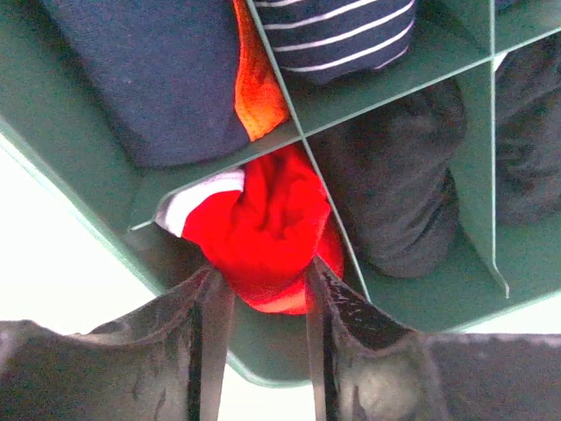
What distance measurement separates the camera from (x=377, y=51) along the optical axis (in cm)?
11.1

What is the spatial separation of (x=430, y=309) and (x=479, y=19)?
0.126 meters

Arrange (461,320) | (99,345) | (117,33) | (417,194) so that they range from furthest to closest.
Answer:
1. (461,320)
2. (417,194)
3. (117,33)
4. (99,345)

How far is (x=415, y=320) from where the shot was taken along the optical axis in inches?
7.02

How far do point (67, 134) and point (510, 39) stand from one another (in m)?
0.129

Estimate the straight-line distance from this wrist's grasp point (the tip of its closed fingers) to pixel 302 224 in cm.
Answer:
3.0

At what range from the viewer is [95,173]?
0.355ft

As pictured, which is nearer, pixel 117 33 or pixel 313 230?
pixel 117 33

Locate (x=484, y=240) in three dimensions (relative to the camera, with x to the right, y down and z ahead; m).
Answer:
(0.090, 0.013, 0.166)

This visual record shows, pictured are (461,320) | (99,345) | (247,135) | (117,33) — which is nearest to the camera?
(99,345)

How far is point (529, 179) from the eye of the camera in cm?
15.2

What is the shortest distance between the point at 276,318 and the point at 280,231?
0.079 metres

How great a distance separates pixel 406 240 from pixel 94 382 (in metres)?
0.144

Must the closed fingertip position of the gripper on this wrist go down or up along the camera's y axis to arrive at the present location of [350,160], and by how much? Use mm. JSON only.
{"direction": "up", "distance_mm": 36}

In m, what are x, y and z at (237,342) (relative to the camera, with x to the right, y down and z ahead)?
(-0.019, 0.058, 0.166)

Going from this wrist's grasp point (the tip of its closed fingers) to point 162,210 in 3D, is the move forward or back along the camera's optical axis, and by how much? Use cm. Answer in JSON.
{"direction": "back", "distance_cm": 2.4}

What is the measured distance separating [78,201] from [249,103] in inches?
2.18

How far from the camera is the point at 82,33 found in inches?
3.71

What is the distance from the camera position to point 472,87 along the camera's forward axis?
12.2 centimetres

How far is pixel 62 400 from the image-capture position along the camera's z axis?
0.113 feet

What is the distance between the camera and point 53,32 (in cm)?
10.8

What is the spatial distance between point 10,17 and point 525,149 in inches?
6.65

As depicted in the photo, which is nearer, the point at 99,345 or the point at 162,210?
the point at 99,345

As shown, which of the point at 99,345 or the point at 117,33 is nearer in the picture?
the point at 99,345

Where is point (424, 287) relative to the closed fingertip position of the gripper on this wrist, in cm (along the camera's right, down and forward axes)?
(7.6, 2.0, 3.7)

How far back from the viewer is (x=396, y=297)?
18.7 centimetres

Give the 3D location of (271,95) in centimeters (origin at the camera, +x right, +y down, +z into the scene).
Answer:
(-0.3, -3.6, 11.8)
